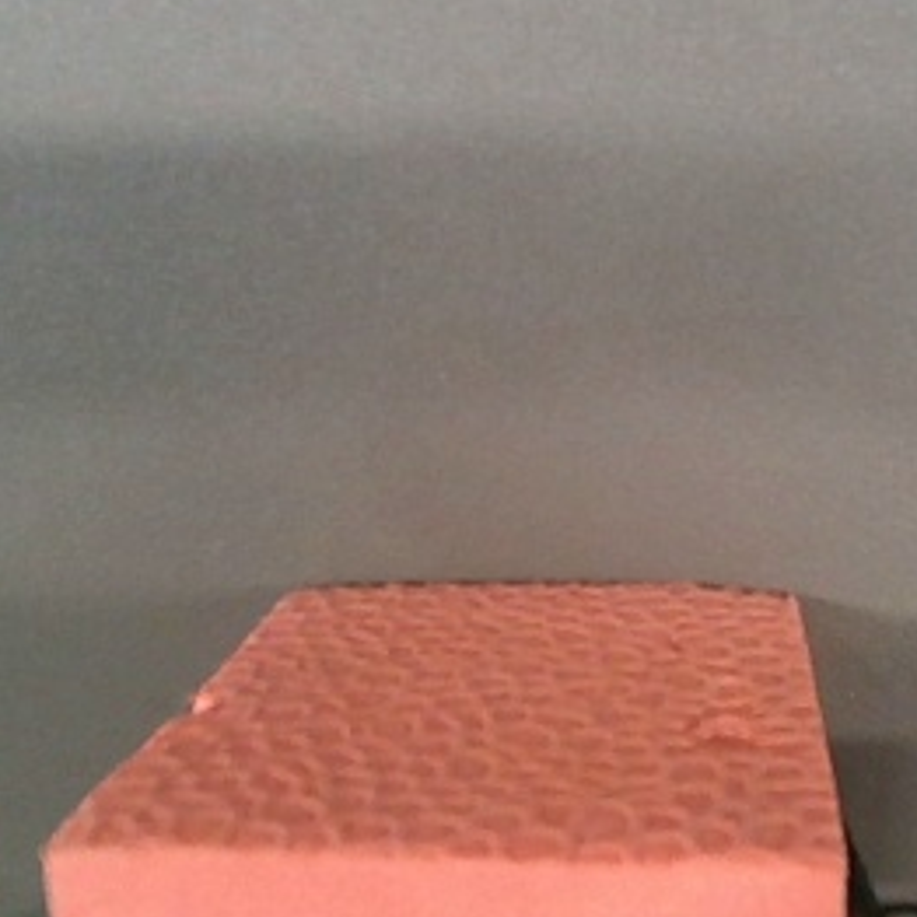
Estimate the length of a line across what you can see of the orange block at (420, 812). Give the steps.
Physical size ≈ 6.3 cm
Endpoints: (71, 812), (838, 812)
Size in the image = 838 - 71 = 767 px
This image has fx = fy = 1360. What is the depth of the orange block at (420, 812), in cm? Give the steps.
Distance = focal length · physical size / size in the image = 1360 · 6.3 / 767 = 11.2 cm
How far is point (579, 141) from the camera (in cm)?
14.4
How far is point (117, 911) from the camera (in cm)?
10.5
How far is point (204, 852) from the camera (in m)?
0.104
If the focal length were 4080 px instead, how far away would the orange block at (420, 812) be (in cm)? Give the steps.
Distance = focal length · physical size / size in the image = 4080 · 6.3 / 767 = 33.5 cm
